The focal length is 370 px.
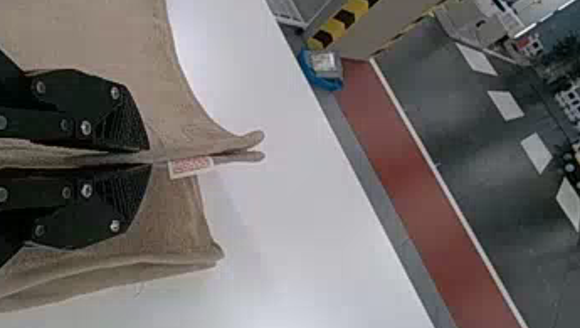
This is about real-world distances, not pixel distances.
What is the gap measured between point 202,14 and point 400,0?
7.193 feet

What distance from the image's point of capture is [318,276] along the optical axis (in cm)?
37.8

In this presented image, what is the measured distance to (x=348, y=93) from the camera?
8.292 feet

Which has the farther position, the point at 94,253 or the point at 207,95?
the point at 207,95

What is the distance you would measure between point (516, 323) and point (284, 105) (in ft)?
9.716

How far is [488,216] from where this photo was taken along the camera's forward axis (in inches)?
129.30

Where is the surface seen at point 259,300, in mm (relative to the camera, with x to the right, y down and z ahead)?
(-27, 118, 318)

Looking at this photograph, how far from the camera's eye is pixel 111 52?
0.323 m

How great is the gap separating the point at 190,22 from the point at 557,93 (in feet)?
46.740

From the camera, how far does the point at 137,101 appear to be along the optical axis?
31.9 centimetres

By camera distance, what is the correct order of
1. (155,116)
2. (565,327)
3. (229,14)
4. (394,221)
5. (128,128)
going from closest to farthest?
(128,128)
(155,116)
(229,14)
(394,221)
(565,327)

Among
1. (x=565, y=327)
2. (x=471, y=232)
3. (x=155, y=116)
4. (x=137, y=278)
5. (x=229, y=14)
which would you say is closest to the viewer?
(x=137, y=278)

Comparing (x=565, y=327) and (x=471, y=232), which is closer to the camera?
(x=471, y=232)

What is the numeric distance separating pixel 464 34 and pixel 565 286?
186.85 inches

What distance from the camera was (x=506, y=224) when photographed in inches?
138.50

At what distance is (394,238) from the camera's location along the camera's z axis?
2066 millimetres

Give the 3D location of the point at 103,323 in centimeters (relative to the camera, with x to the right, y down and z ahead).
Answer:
(-12.1, 10.3, 23.1)

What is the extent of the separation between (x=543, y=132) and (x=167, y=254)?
9550 millimetres

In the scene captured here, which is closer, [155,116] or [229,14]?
[155,116]

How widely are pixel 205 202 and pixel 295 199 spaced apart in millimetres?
115

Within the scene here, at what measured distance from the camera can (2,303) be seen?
198 millimetres

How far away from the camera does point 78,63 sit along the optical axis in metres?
0.297

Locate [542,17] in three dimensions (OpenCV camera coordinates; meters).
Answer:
(7.344, -4.279, 10.840)
